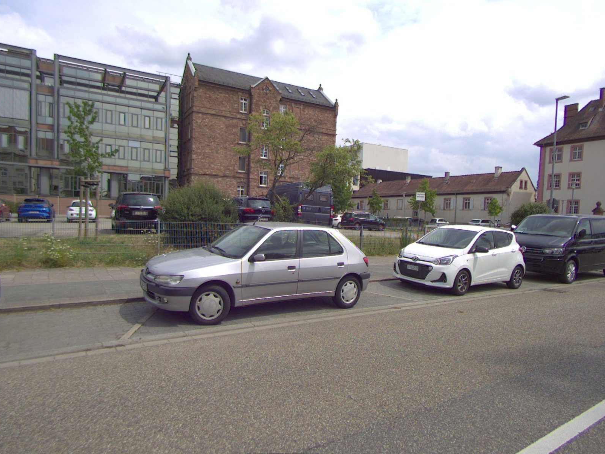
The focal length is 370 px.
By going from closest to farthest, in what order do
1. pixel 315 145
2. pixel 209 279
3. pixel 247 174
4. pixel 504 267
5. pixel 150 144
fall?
pixel 209 279
pixel 504 267
pixel 315 145
pixel 150 144
pixel 247 174

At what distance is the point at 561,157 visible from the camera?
164ft

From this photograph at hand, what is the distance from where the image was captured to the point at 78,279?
700cm

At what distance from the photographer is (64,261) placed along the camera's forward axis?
28.8 feet

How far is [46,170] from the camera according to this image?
39331mm

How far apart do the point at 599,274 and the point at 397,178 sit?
221 ft

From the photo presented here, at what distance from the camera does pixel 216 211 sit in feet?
39.6

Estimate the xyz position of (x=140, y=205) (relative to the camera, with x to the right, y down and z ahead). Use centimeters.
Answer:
(-621, -78, 1393)

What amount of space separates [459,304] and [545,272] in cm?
698

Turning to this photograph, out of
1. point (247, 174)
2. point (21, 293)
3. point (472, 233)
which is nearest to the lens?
point (21, 293)

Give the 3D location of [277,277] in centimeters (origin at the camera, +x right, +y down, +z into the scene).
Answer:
(-40, 77, 584)

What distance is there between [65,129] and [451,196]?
6161cm

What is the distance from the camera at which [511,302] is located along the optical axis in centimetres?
756

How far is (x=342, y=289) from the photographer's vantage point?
21.8 ft

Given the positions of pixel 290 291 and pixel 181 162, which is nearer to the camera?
pixel 290 291

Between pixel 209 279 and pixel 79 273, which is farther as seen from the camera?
pixel 79 273

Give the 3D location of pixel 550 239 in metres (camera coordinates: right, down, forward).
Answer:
(7.24, 0.36, 11.31)

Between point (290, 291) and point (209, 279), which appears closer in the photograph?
point (209, 279)

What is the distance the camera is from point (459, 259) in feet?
27.9

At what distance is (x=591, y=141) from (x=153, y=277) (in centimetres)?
5712

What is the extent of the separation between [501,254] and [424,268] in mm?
2443

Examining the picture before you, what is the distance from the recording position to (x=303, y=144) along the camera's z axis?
1401cm

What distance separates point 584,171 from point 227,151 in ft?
148
